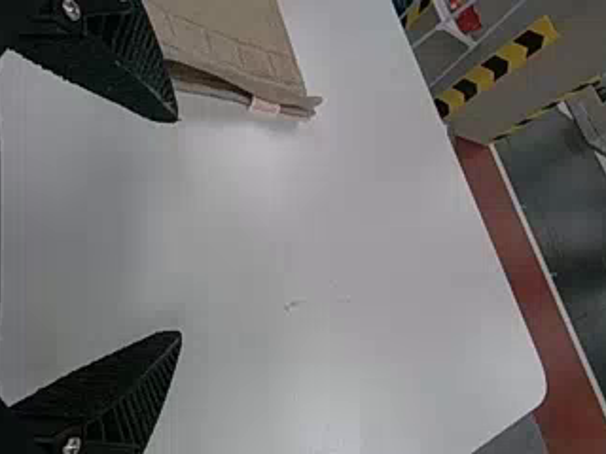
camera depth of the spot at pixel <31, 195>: 0.212 m.
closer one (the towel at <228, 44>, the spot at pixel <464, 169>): The towel at <228, 44>.
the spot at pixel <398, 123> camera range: 0.469 m.
